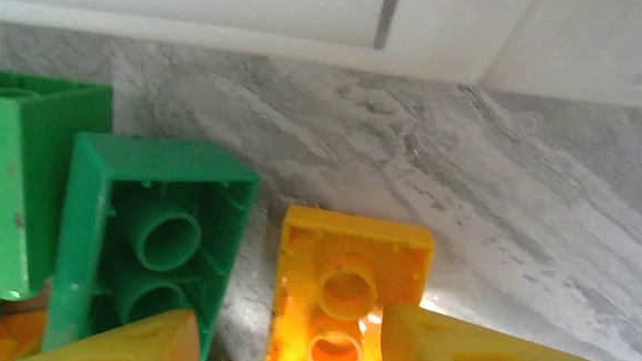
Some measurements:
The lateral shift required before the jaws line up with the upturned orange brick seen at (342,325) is 0.012 metres right.
